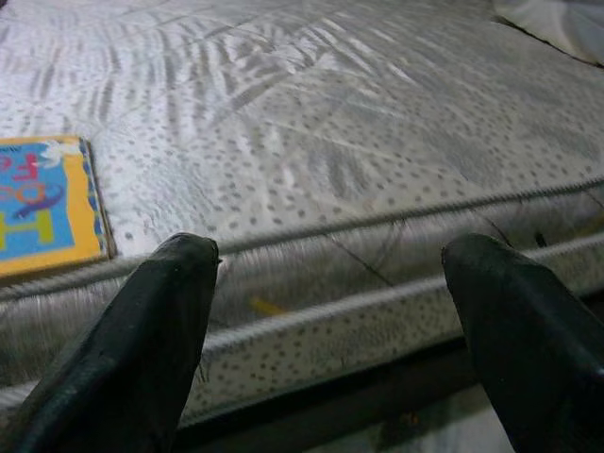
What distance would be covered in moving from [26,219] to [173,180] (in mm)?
110

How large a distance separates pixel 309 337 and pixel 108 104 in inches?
13.21

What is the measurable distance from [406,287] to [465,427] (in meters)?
0.40

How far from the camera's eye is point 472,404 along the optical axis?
2.046ft

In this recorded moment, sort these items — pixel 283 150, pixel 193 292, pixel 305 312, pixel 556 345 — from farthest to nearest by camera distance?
pixel 283 150 > pixel 305 312 > pixel 193 292 > pixel 556 345

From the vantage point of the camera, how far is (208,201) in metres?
0.32

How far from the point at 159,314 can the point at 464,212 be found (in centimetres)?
32.7

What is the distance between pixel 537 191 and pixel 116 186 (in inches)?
15.25

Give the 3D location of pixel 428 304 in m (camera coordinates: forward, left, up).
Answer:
(0.363, -0.119, -0.078)

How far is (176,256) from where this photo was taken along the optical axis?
0.267 feet

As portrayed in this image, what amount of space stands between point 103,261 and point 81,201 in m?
0.07

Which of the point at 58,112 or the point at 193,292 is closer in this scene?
the point at 193,292

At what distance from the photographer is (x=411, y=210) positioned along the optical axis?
0.33 metres

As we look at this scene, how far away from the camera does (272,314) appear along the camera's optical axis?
29.9 centimetres

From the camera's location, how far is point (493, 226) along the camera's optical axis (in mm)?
352

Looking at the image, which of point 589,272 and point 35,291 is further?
point 589,272

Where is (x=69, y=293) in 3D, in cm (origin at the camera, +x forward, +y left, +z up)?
(24.7, 15.1, -4.6)

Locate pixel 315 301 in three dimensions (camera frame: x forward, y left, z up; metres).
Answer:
(0.308, -0.010, -0.064)

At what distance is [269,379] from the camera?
1.179 feet

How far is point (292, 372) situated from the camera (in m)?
0.36

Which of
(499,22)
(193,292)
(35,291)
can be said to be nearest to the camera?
(193,292)

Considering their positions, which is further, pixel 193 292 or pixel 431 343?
pixel 431 343

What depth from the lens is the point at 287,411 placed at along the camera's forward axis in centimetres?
41.4
